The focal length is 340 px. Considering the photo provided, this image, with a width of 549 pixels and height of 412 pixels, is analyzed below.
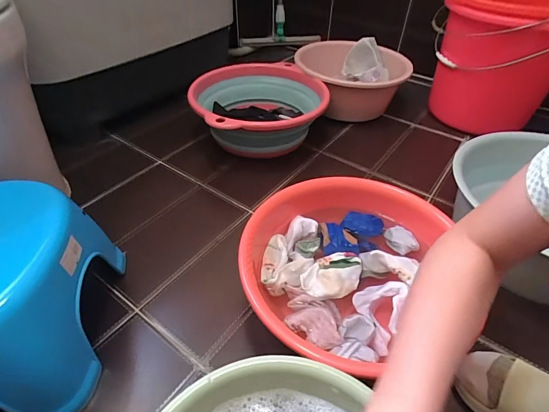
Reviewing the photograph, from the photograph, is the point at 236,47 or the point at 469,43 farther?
the point at 236,47

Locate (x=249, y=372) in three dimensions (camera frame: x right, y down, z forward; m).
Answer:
(-0.029, 0.192, 0.399)

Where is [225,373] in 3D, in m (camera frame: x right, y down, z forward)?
(-0.056, 0.190, 0.392)

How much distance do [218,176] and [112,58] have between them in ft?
2.67

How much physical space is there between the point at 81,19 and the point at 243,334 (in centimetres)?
115.0

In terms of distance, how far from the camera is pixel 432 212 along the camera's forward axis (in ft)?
2.06

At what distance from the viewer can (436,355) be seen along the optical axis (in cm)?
27.8

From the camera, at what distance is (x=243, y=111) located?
1.01 meters

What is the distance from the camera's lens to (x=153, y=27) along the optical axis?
3.644 ft

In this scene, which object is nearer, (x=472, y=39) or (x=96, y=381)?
(x=96, y=381)

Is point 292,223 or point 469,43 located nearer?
point 292,223

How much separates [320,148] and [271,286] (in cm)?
53.5

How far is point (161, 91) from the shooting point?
3.382ft

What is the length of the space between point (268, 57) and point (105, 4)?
658 millimetres

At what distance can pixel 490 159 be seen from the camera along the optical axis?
28.88 inches

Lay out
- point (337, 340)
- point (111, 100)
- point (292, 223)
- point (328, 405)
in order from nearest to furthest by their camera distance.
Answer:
point (328, 405), point (337, 340), point (292, 223), point (111, 100)

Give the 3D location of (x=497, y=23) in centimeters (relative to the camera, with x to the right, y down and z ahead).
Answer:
(50.4, -41.2, 77.8)

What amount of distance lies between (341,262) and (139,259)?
49.3 cm

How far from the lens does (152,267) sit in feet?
2.71

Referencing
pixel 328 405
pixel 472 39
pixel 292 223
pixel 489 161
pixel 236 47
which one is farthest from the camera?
pixel 236 47

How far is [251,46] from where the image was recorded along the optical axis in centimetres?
140.9

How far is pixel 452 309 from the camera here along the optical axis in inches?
11.49

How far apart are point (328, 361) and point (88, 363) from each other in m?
0.33
